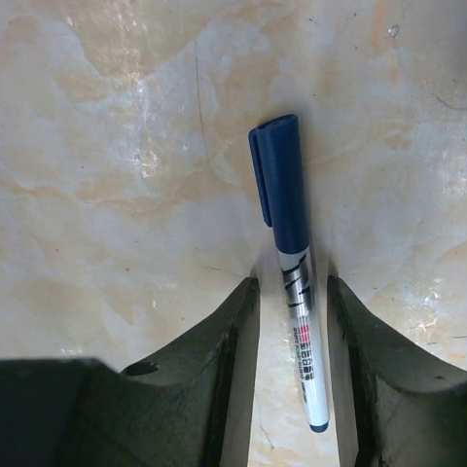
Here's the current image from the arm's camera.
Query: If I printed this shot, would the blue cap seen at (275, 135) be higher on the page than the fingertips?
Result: yes
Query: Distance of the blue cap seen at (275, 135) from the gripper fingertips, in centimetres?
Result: 5.9 centimetres
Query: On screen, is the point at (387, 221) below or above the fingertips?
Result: above
